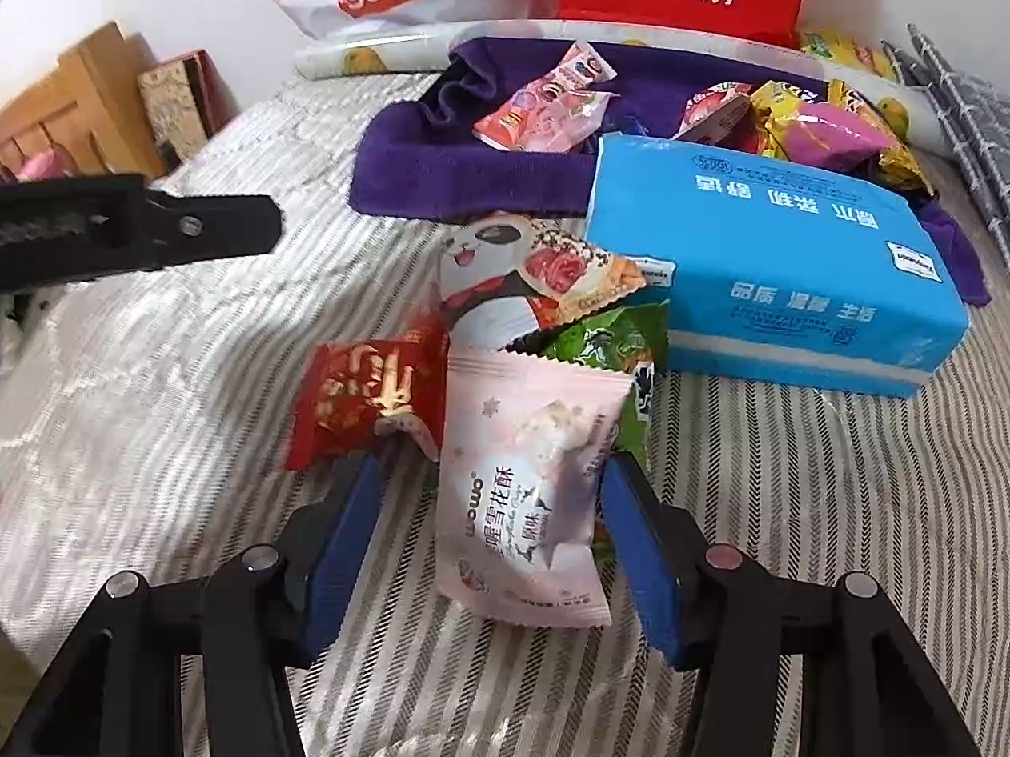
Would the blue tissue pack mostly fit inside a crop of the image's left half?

no

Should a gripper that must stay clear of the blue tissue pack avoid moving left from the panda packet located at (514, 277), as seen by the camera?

no

